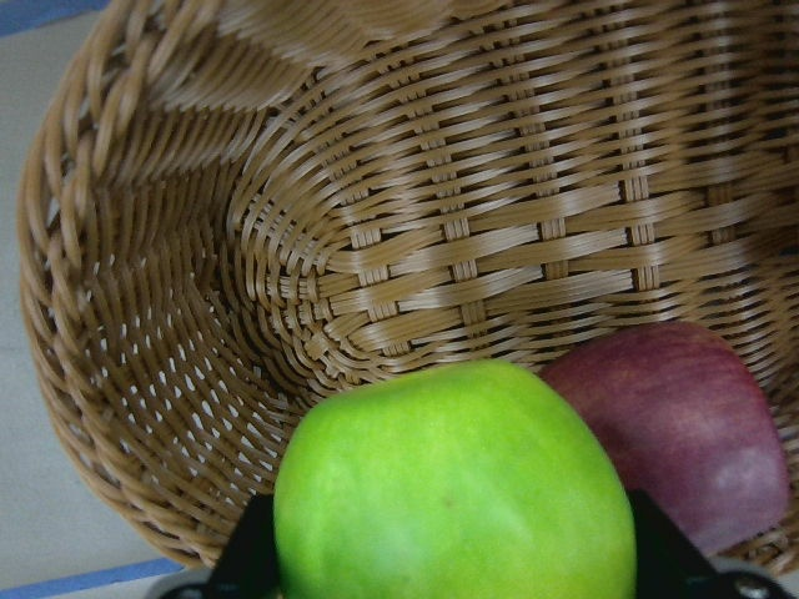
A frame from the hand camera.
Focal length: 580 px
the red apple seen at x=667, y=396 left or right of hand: right
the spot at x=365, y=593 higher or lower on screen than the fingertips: lower
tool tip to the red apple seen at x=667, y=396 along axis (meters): 0.012
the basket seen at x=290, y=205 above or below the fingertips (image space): above
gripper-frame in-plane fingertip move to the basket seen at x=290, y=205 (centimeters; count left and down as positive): +5.1, -8.5
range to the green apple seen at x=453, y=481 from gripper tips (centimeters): 4.4
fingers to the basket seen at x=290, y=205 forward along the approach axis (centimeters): 5.0
